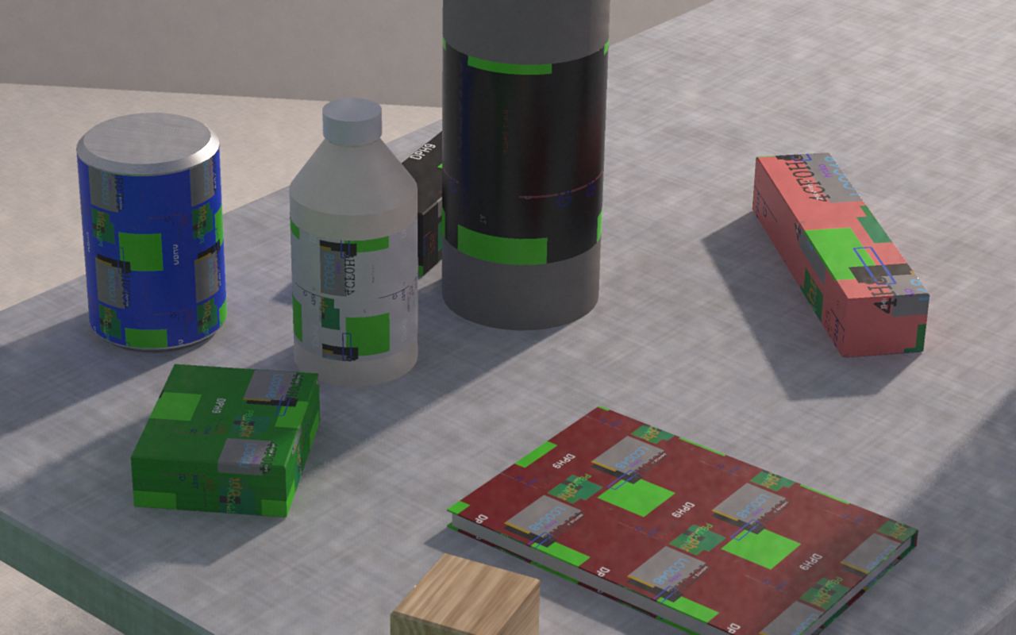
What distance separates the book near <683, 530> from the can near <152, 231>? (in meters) 0.325
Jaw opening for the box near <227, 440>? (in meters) 0.082
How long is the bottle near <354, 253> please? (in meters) 0.150
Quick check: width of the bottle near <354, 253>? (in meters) 0.064
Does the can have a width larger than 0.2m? No
